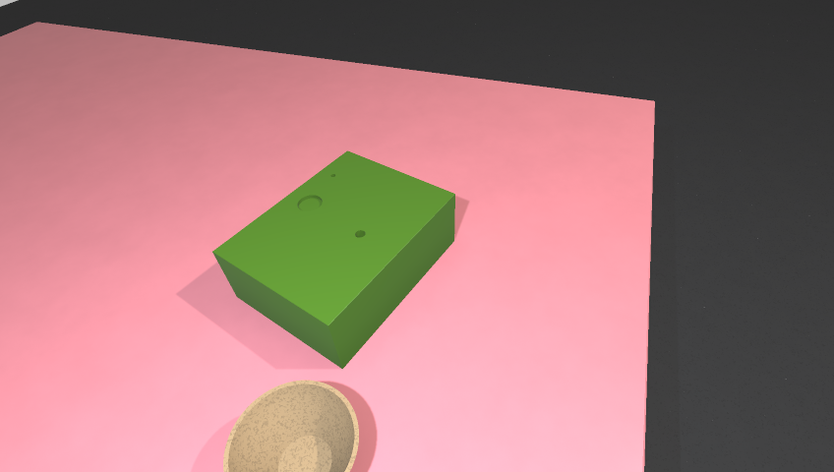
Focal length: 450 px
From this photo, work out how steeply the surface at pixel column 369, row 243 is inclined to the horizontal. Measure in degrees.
0
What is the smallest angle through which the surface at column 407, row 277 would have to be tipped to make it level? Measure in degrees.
90
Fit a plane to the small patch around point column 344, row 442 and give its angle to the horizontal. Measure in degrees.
60
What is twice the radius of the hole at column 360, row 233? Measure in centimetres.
1.1
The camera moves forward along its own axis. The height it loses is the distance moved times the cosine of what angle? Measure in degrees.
45
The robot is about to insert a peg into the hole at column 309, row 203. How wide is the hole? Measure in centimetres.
2.9
